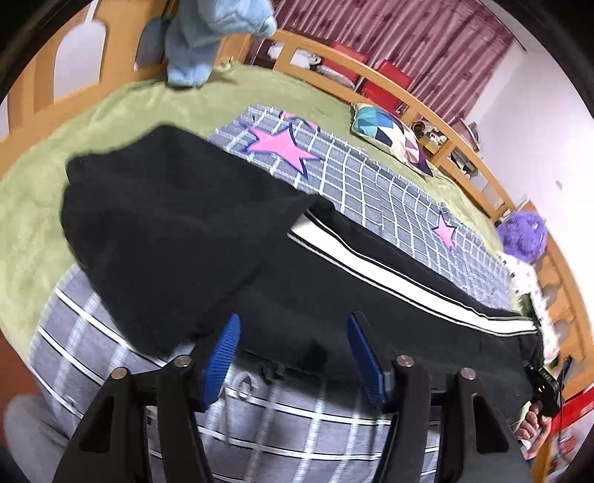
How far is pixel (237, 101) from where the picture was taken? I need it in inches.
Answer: around 19.0 in
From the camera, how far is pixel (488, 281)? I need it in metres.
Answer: around 0.504 m
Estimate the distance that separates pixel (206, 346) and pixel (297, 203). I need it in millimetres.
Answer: around 185 mm
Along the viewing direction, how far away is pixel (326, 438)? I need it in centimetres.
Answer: around 15.2 cm
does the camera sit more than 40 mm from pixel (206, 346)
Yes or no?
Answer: yes
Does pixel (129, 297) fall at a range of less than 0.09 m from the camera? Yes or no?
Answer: no
